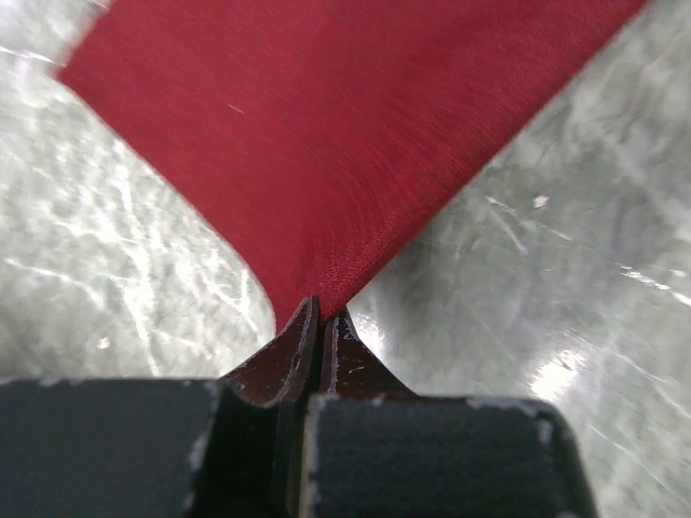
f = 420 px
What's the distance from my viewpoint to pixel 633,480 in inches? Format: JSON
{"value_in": 7}
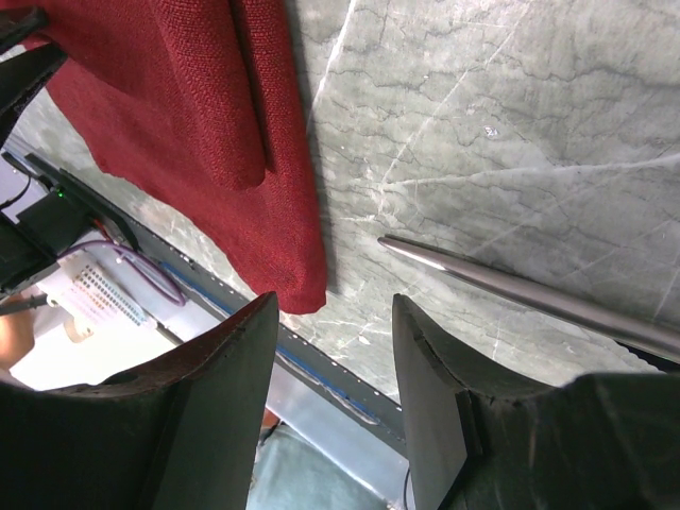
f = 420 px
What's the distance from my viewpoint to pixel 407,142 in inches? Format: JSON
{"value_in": 5}
